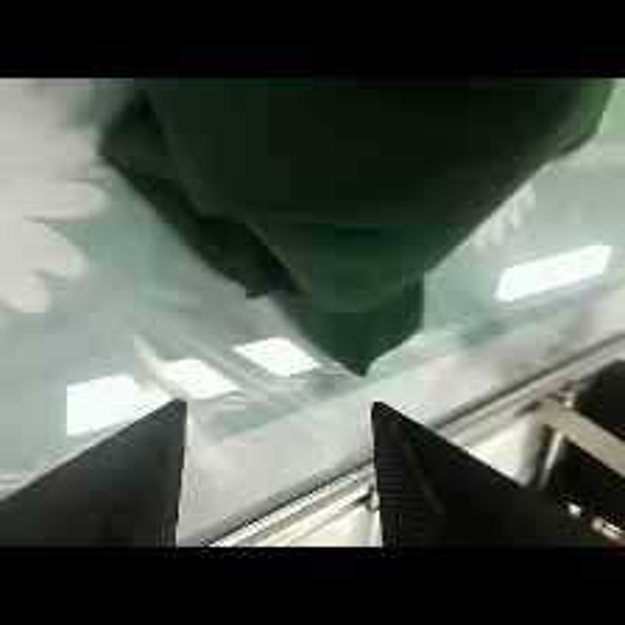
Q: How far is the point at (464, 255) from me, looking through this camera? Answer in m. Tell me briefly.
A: Approximately 0.421 m.
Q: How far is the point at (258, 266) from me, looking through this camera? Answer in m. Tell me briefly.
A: Approximately 0.302 m.
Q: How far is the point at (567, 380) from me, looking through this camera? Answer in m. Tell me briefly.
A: Approximately 0.582 m.
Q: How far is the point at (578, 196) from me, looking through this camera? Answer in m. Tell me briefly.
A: Approximately 0.505 m.
